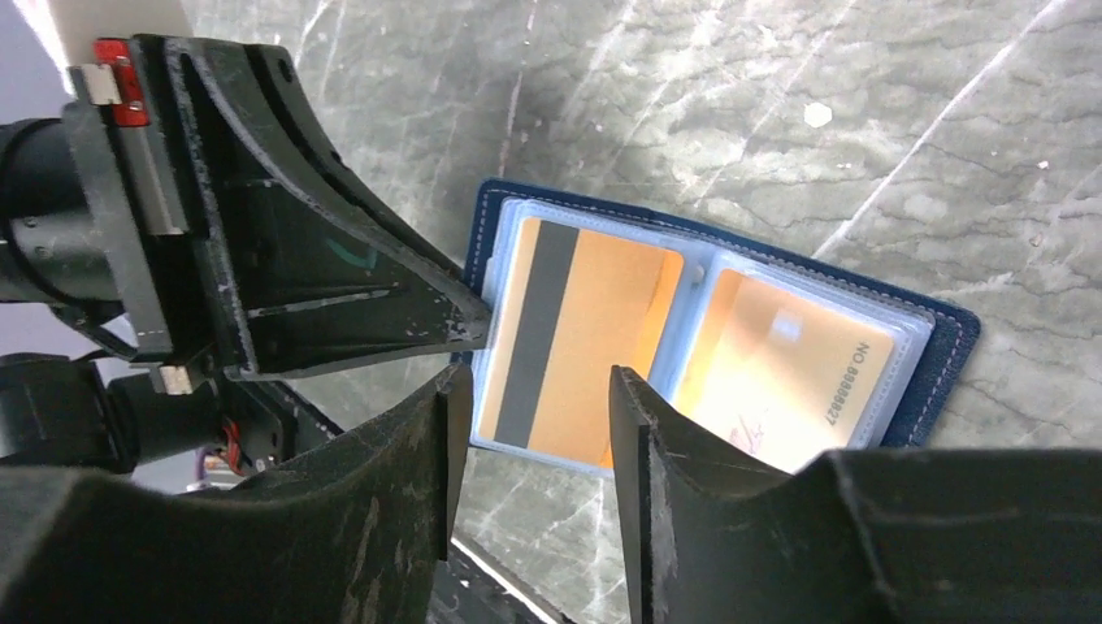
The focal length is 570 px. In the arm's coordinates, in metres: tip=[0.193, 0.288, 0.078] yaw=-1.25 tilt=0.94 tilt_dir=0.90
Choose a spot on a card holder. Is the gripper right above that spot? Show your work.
Card holder: pixel (805, 356)
Where the gripper would land: (631, 350)
Gap right in the image ~ 0.052 m
Gap up in the image ~ 0.003 m
Image right, in the arm's axes = (cos(yaw), sin(yaw)) = (cos(-1.25), sin(-1.25)) = (0.315, -0.949)
Image up, in the arm's axes = (-sin(yaw), cos(yaw)) = (0.949, 0.315)
Move = gap right * image right + gap up * image up = 0.052 * (0.315, -0.949) + 0.003 * (0.949, 0.315) = (0.019, -0.048) m
New position = tip + move = (0.193, 0.288) + (0.019, -0.048) = (0.212, 0.240) m
Length of the move = sqrt(0.019**2 + (-0.048)**2) = 0.052 m
Lined up (within 0.02 m)? 0.052 >= 0.02, so no
